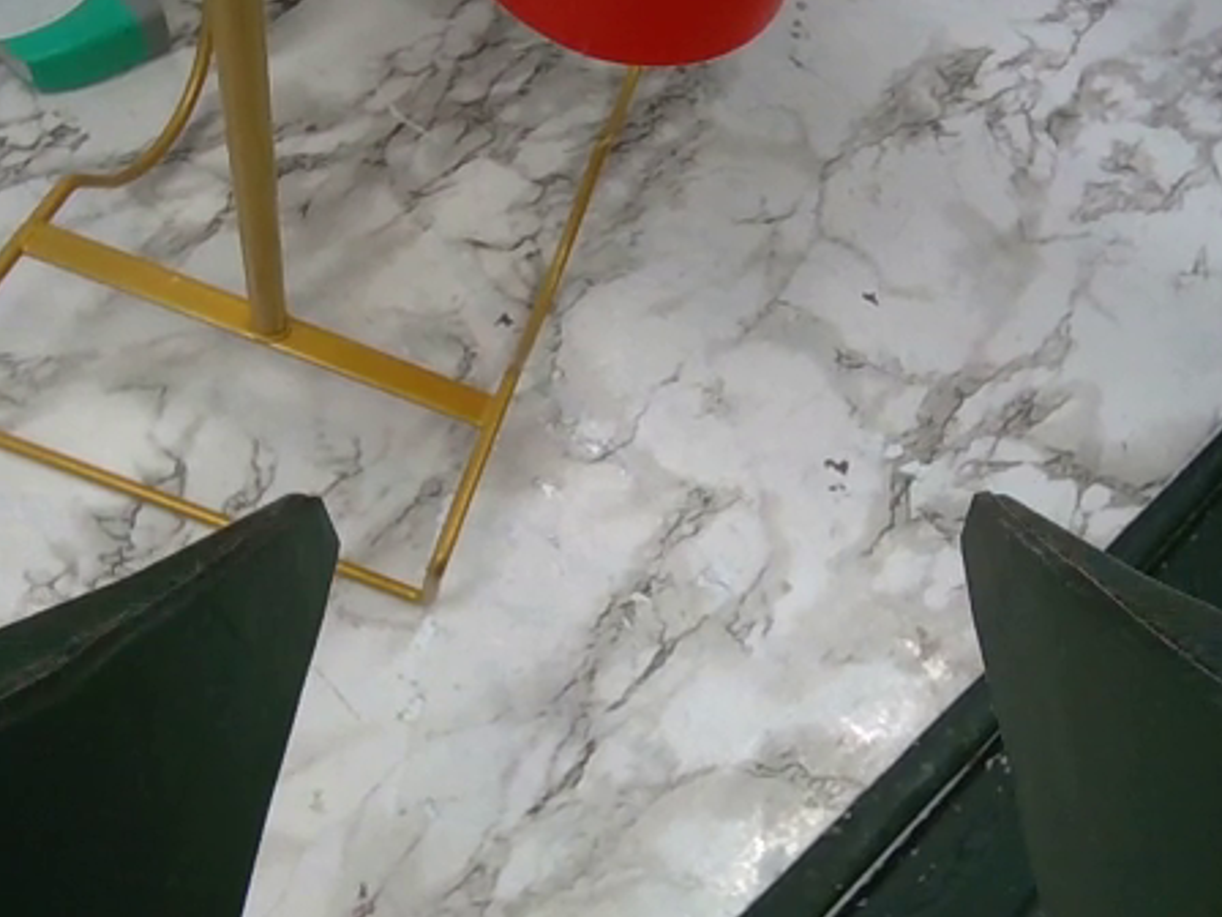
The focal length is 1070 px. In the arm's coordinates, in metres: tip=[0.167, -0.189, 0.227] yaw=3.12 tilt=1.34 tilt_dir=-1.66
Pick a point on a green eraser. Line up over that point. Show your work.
Green eraser: at (115, 31)
Spot straight below the gripper: (487, 737)
Error right in the picture ≈ -0.156 m
Error up in the picture ≈ 0.233 m
Picture right, in the arm's axes = (cos(yaw), sin(yaw)) = (cos(3.12), sin(3.12)) = (-1.000, 0.022)
Picture up, in the arm's axes = (-sin(yaw), cos(yaw)) = (-0.022, -1.000)
Move = error right × picture right + error up × picture up = -0.156 × (-1.000, 0.022) + 0.233 × (-0.022, -1.000) = (0.151, -0.236) m
Target = tip + move = (0.167, -0.189) + (0.151, -0.236) = (0.318, -0.425) m
Length of the move = √(0.151² + (-0.236)²) = 0.280 m
Already lined up (within 0.02 m)? 0.280 ≥ 0.02, so no
